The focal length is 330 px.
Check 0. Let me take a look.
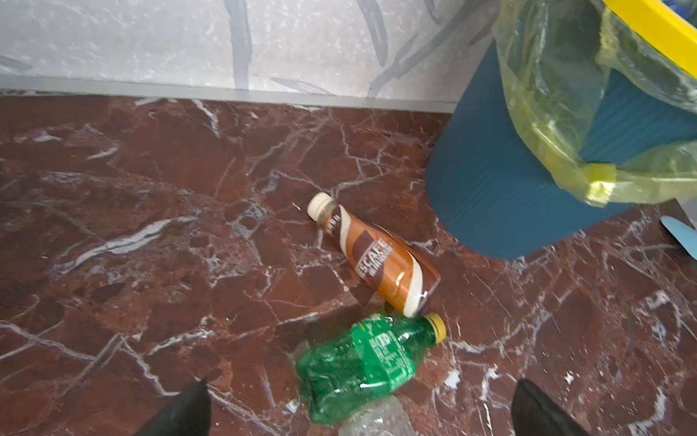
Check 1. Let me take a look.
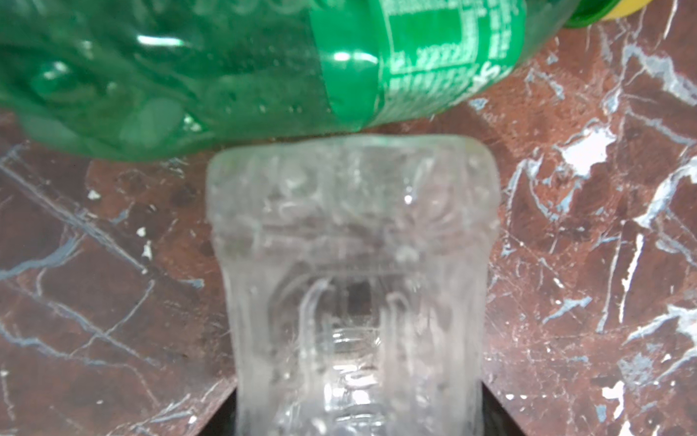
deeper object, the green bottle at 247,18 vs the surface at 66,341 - The surface at 66,341
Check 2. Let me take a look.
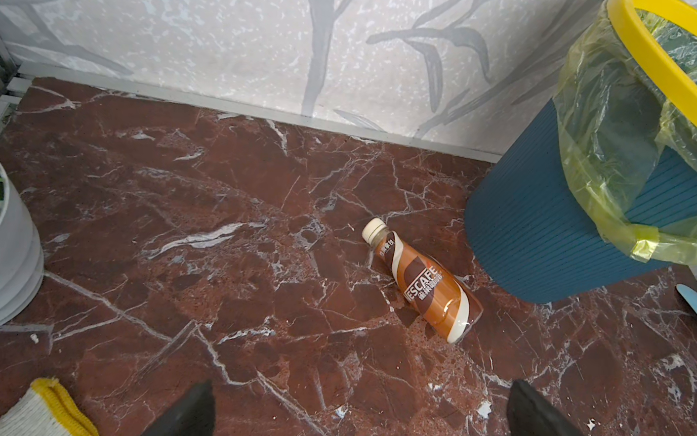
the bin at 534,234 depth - 15.4 inches
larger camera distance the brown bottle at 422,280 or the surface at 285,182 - The surface at 285,182
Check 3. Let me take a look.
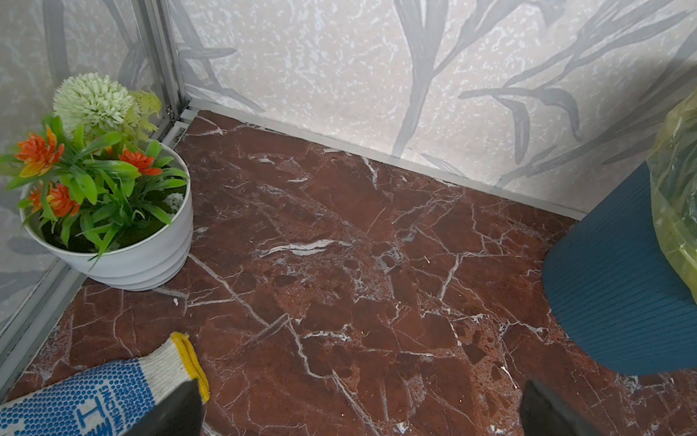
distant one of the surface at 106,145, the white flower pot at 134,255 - The white flower pot at 134,255
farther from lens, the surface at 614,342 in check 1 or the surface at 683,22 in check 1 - The surface at 614,342 in check 1
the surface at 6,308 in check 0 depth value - 12.1 inches
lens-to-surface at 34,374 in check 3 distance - 12.8 inches
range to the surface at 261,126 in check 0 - 17.9 inches
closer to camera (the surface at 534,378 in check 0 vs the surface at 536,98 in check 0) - The surface at 536,98 in check 0
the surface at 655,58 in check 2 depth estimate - 9.4 inches
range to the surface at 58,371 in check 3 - 13.0 inches
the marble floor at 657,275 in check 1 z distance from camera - 5.2 inches
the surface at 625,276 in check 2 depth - 14.6 inches
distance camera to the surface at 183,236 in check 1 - 4.1 inches
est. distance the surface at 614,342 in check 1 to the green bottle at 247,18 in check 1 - 6.7 inches
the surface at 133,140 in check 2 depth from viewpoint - 16.4 inches
